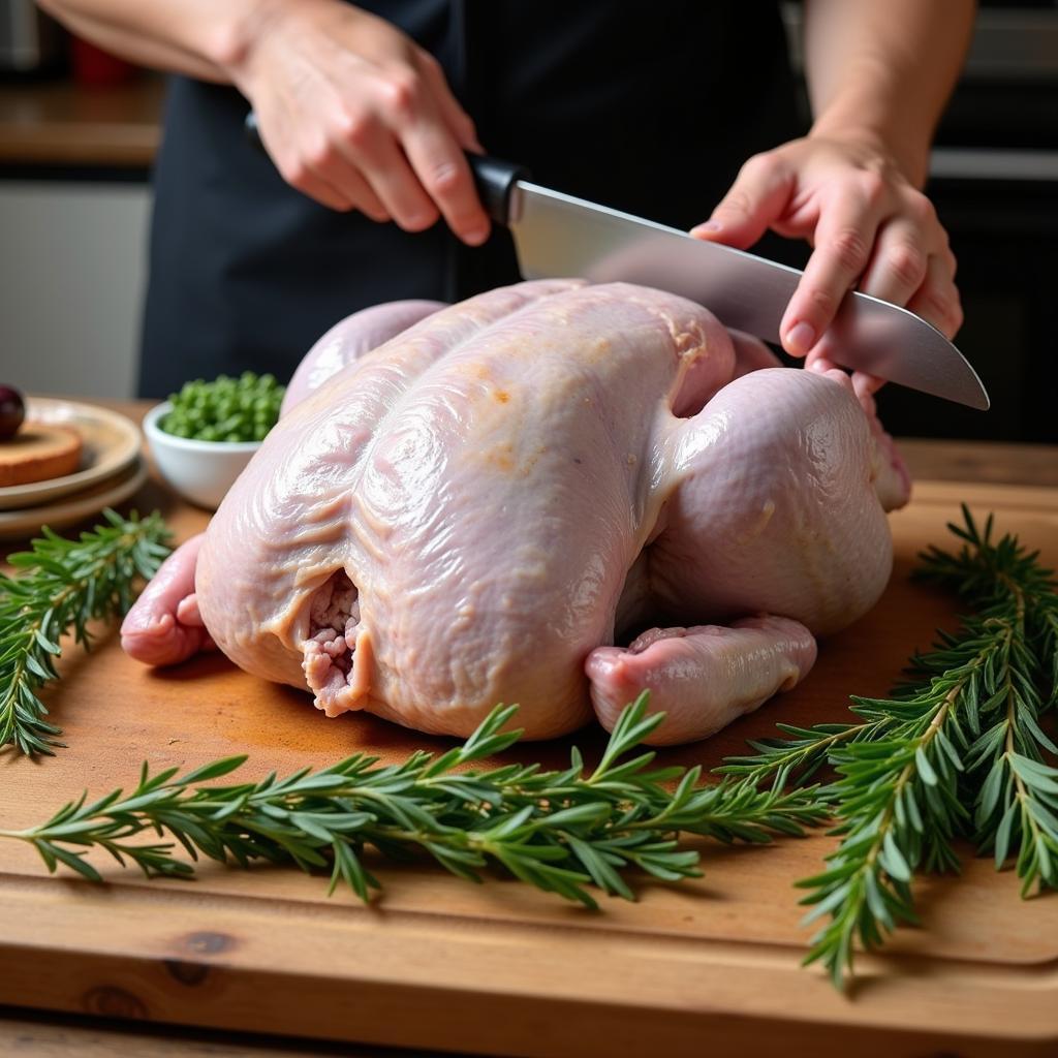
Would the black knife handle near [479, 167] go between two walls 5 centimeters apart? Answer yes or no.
Yes.
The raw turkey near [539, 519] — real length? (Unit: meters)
I'd put the raw turkey near [539, 519] at 0.306 meters.
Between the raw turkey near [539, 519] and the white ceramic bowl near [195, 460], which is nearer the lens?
Should be the raw turkey.
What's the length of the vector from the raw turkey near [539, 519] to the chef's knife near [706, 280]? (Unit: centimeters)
Best guess: 20.8 centimeters.
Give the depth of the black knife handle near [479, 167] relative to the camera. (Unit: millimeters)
Somewhere near 1036 millimeters.
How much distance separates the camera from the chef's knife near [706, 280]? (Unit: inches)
Depth: 38.1 inches.
